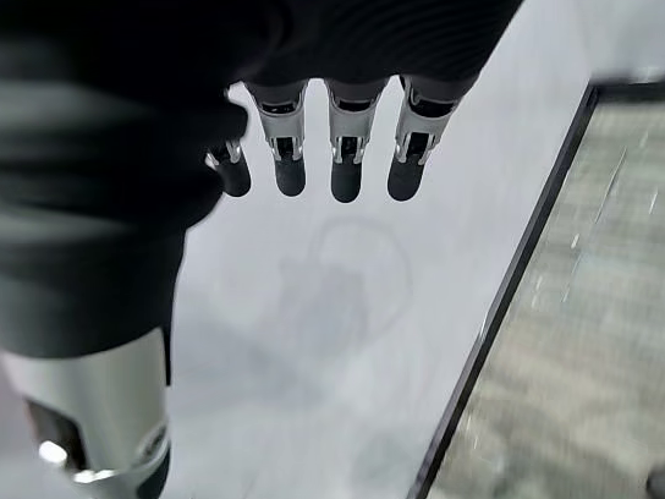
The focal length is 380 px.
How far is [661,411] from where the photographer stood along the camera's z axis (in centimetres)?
54.2

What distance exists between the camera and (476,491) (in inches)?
24.60

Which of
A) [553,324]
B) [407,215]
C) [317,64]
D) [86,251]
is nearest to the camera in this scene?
[86,251]

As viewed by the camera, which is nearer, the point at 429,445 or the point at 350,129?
the point at 350,129

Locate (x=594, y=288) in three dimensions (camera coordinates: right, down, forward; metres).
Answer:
(0.430, 0.065, 0.656)

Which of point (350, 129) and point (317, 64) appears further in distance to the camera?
point (350, 129)

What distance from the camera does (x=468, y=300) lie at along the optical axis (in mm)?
584

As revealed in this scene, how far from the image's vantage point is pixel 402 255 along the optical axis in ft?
1.491

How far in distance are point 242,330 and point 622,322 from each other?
61.9 cm

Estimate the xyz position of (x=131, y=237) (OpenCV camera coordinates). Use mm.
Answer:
(-33, -2, 63)

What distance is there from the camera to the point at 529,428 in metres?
0.623

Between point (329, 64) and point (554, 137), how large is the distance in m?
0.653

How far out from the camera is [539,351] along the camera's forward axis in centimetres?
66.4

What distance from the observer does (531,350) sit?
675mm

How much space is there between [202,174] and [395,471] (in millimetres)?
623

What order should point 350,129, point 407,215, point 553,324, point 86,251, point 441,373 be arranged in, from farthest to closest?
point 553,324 → point 441,373 → point 407,215 → point 350,129 → point 86,251

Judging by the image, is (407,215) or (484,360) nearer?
(407,215)

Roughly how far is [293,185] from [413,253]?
311 mm

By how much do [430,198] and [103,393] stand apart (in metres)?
0.436

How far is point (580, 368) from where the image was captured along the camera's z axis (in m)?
0.626

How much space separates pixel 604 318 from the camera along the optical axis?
2.109 feet

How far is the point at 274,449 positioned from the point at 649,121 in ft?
2.558

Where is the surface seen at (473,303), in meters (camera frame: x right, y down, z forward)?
(0.216, 0.084, 0.601)
